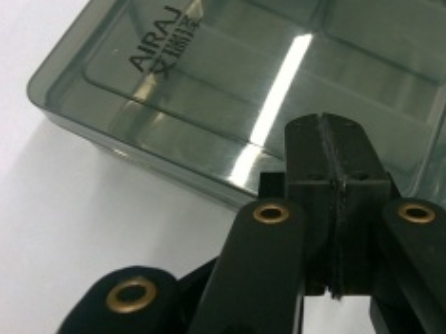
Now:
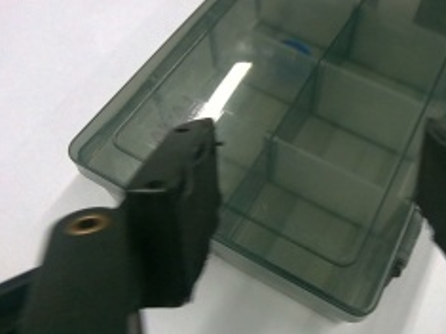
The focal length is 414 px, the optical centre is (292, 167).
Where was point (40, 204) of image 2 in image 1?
[3, 157]
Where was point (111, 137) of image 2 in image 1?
[80, 70]
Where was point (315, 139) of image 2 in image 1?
[329, 64]
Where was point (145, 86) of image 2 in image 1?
[119, 1]
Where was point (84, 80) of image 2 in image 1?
out of view
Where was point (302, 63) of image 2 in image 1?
out of view
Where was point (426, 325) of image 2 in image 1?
out of view
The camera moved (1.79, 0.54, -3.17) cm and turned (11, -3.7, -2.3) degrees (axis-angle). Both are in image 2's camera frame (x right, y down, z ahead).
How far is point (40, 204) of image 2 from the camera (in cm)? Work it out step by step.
Match in image 1: (3, 157)
Lens distortion: small
With the camera's turn undone = (3, 157) rotated by (-11, 3.7, 2.3) degrees = (37, 225)
Disparity in y = 225 - 204 = 21 px
Pixels from centre = 225 - 167 = 58 px
Depth = (focal length * move down - pixels from centre * move ahead) / disparity = (414 * 0.54 - 58 * (-3.17)) / 21 = (223.56 - (-183.86)) / 21 = 407.42 / 21 = 19.4 cm
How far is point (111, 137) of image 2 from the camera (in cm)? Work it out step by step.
Match in image 1: (80, 70)
Lens distortion: small
With the camera's turn undone = (80, 70) rotated by (-11, 3.7, 2.3) degrees = (120, 145)
Disparity in x = 120 - 111 = 9 px, too small to triangulate
Estimated depth ~ 17.1 cm
